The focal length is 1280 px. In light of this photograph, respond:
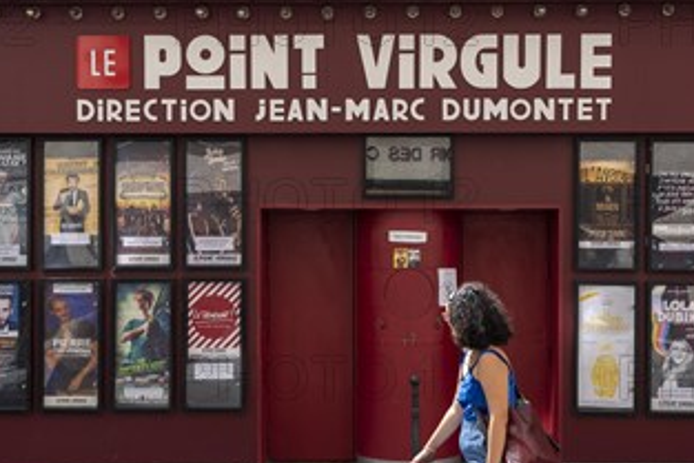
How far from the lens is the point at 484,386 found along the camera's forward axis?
685 centimetres

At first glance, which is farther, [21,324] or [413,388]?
[21,324]

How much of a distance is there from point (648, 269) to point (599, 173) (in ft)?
3.24

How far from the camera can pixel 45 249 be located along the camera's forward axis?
11.9 meters

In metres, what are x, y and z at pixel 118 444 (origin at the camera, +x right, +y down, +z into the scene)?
(-2.09, 1.95, 11.73)

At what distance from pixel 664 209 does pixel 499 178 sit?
60.4 inches

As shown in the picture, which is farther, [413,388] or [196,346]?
[196,346]

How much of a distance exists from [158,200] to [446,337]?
117 inches

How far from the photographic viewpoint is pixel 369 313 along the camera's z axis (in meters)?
12.0

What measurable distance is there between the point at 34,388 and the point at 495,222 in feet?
15.1

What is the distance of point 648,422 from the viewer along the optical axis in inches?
456

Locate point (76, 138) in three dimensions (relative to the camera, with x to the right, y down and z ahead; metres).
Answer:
(-2.49, -0.86, 11.86)

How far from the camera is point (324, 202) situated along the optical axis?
1180 cm

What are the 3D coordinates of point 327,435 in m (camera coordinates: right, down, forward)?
(-0.19, 1.98, 12.35)

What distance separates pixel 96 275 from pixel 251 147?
186cm

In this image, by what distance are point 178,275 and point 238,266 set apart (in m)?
0.56

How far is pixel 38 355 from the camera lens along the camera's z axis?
11827 mm

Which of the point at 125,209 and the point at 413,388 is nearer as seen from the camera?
the point at 413,388

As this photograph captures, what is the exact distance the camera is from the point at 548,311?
12.3 m

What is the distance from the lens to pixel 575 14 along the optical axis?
11.6 meters

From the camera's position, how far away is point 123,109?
38.5ft
